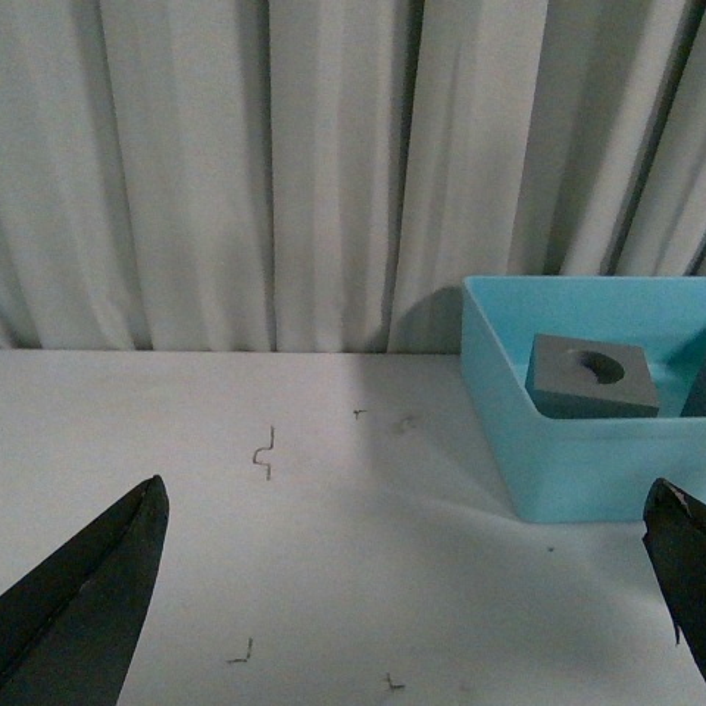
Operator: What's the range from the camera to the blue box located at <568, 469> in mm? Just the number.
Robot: 398
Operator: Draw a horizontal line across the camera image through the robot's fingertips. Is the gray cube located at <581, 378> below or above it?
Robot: above
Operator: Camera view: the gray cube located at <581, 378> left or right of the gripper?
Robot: right
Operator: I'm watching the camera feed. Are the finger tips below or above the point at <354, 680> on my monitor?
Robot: above
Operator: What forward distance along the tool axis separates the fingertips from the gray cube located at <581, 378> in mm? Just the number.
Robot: 311
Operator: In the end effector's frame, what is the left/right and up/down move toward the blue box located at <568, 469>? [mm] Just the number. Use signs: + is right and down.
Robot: (146, 193)
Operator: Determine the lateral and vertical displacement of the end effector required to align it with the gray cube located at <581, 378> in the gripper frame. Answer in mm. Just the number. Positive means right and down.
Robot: (179, 170)
